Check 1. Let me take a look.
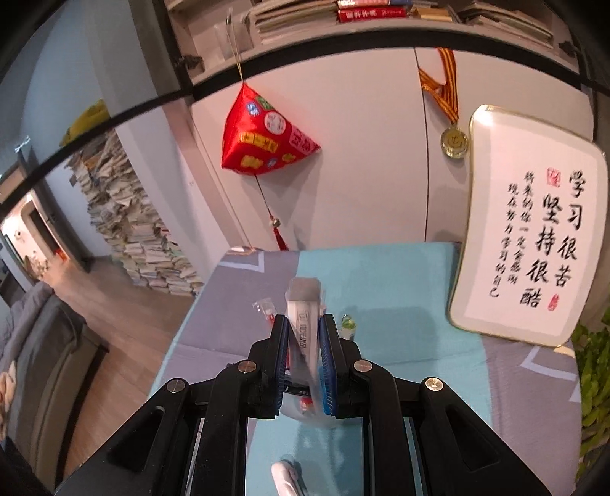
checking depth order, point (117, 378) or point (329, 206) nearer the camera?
point (329, 206)
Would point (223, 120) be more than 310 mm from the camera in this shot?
yep
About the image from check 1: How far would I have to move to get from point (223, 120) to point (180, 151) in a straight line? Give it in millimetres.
128 mm
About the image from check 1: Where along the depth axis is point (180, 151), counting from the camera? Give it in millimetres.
470 mm
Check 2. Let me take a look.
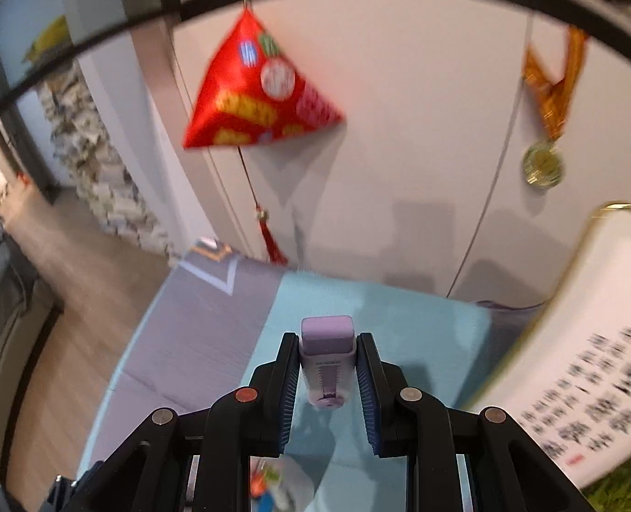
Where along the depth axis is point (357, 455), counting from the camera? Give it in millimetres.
209 mm
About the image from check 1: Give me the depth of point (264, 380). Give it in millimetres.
73 mm
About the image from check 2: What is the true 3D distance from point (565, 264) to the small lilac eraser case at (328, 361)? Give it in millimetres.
542 mm
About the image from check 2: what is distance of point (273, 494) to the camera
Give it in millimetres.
189 mm
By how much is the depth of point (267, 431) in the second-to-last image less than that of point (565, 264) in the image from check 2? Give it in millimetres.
181 mm
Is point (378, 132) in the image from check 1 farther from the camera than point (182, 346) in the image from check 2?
yep
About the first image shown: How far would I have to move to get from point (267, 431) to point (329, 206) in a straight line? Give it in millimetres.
495 mm
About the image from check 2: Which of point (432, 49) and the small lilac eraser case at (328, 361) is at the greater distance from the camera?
point (432, 49)
